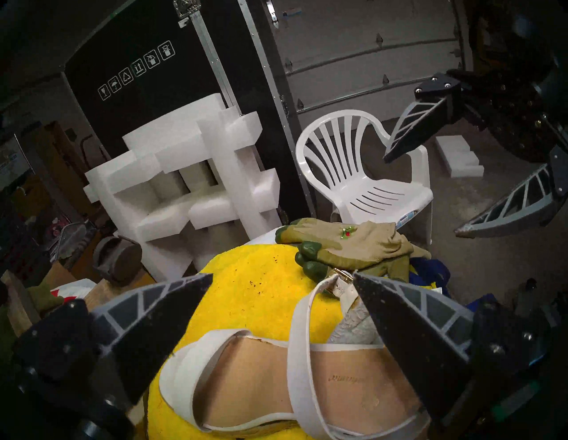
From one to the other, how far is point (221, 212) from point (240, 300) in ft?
2.150

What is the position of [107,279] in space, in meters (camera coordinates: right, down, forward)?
(-0.180, 0.063, 0.197)

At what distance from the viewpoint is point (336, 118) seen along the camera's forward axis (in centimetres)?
108.5

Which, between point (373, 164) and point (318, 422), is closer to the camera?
point (318, 422)

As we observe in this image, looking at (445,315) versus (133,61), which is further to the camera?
(133,61)

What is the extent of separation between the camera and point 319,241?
27.9 cm

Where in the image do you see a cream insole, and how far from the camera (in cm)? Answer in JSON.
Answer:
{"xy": [344, 391], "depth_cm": 11.4}

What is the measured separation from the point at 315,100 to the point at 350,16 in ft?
3.526

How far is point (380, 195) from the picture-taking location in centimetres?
108.6

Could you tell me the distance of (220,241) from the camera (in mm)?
1199

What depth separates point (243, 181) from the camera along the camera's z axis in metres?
0.787

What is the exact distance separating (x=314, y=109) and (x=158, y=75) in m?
2.254

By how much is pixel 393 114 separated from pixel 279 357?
331.1 cm

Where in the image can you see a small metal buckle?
(341, 275)

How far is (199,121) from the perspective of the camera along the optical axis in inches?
26.62

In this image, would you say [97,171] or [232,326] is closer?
[232,326]

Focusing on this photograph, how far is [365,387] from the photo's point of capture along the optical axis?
0.112 meters

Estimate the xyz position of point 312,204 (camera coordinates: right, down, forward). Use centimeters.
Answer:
(17.5, -8.0, 125.2)

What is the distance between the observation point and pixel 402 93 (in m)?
2.546
